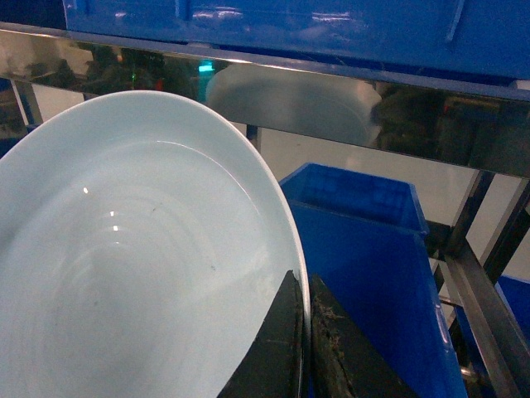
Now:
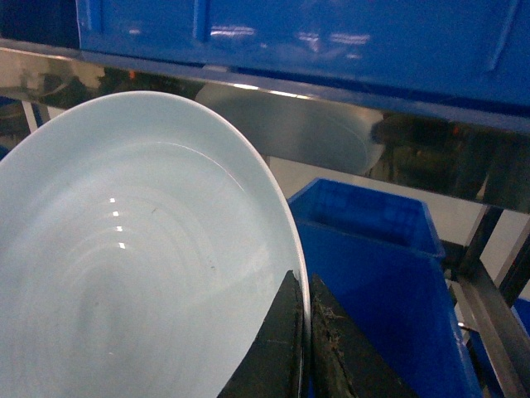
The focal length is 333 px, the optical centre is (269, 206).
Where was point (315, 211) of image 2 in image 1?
[305, 194]
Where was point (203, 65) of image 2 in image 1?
[187, 43]
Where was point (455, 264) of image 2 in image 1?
[442, 245]
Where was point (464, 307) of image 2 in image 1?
[450, 284]
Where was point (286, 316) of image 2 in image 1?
on the gripper
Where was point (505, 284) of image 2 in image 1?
[489, 262]
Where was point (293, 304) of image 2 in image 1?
on the gripper
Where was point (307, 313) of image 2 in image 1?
on the gripper
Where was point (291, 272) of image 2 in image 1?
on the gripper
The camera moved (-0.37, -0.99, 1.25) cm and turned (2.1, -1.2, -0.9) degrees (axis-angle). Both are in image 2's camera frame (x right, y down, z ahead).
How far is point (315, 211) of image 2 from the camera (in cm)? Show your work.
Same point in image 1: (305, 194)
Lens distortion: small
Without the rotation = (305, 194) rotated by (-2.1, 1.2, 0.9) degrees = (312, 207)
Disparity in y = 207 - 211 = -4 px, too small to triangulate
Estimated depth: about 100.9 cm
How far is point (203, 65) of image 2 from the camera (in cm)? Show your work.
Same point in image 1: (187, 43)
Lens distortion: small
Without the rotation = (187, 43) rotated by (-2.1, 1.2, 0.9) degrees = (198, 57)
Disparity in y = 57 - 65 = -8 px, too small to triangulate
Estimated depth: about 24.7 cm
